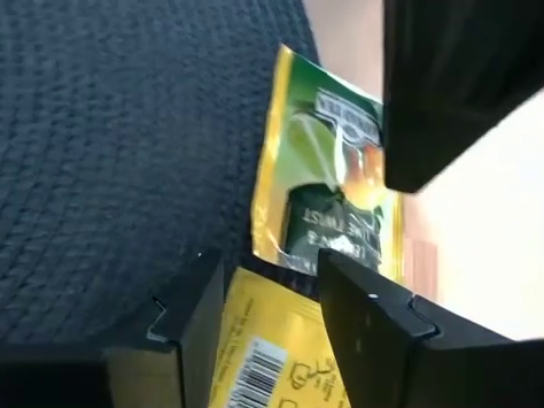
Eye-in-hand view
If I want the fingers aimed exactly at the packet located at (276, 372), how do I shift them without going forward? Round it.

Left 0 centimeters / down 3 centimeters

